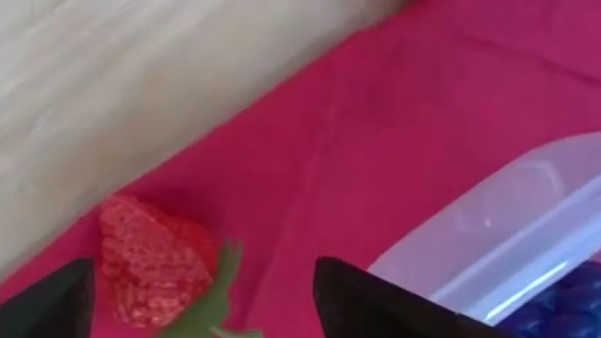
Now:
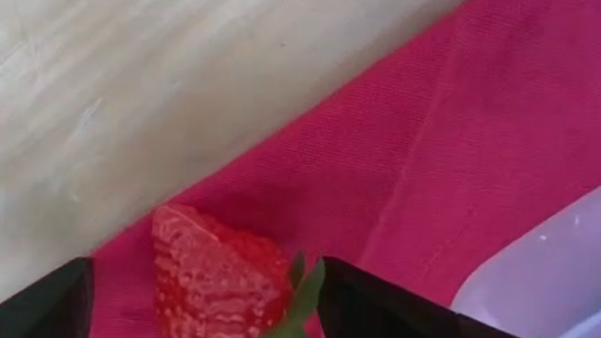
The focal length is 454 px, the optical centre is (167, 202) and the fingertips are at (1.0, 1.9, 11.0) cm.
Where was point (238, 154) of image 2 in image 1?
[173, 153]
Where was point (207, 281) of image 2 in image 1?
[146, 255]
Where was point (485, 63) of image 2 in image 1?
[372, 84]
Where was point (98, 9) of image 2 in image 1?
[55, 29]
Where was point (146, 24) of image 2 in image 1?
[95, 43]
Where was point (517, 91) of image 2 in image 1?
[399, 108]
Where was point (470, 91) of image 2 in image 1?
[360, 107]
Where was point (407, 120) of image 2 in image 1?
[311, 128]
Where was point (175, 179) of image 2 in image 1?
[118, 175]
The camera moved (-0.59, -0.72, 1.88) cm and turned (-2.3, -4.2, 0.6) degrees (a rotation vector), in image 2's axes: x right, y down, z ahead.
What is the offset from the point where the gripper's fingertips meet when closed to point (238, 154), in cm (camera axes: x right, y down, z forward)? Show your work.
Same point in image 1: (173, 153)
Lens distortion: small
With the camera's turn undone = (173, 153) rotated by (2.3, 4.2, -0.6) degrees = (206, 134)
Disparity in x = 206 − 238 = -32 px
Pixels from centre = 206 − 167 = 39 px
Depth = (focal length × move right − pixels from centre × move ahead) / disparity = (454 × (-0.59) − 39 × 1.88) / (-32) = (-267.86 − 73.32) / (-32) = -341.18 / (-32) = 10.7 cm
Right of the camera = (x − centre x) × depth / focal length = (238 − 167) × 10.7 / 454 = 1.7 cm
Down from the camera = (y − centre y) × depth / focal length = (154 − 202) × 10.7 / 454 = -1.1 cm
From the fingertips = (right, down, depth) − fingertips = (1.7, -1.1, 10.7) − (1.0, 1.9, 11.0) = (0.7, -3.0, -0.3) cm
Would the fingertips close on that exact spot? no
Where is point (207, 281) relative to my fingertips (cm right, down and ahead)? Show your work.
Same point in image 1: (146, 255)
Lens distortion: small
With the camera's turn undone = (146, 255) rotated by (2.3, 4.2, -0.6) degrees = (180, 237)
Disparity in y = 237 − 281 = -44 px
Pixels from centre = 237 − 202 = 35 px
Depth = (focal length × move down − pixels from centre × move ahead) / disparity = (454 × (-0.72) − 35 × 1.88) / (-44) = (-326.88 − 65.8) / (-44) = -392.68 / (-44) = 8.9 cm
Right of the camera = (x − centre x) × depth / focal length = (207 − 167) × 8.9 / 454 = 0.8 cm
Down from the camera = (y − centre y) × depth / focal length = (281 − 202) × 8.9 / 454 = 1.5 cm
From the fingertips = (right, down, depth) − fingertips = (0.8, 1.5, 8.9) − (1.0, 1.9, 11.0) = (-0.2, -0.4, -2.1) cm
Would the fingertips close on that exact spot? maybe
